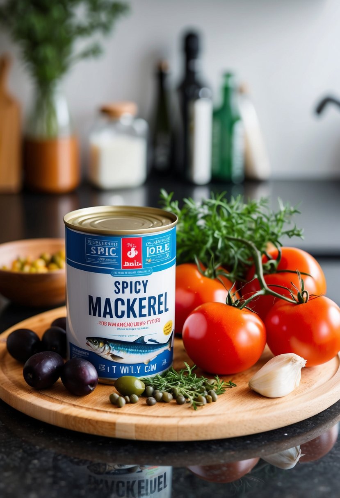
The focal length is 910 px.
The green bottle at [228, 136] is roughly 0.2 feet across.
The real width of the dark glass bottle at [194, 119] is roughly 0.2 feet.
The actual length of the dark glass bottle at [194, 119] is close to 1.0 feet.
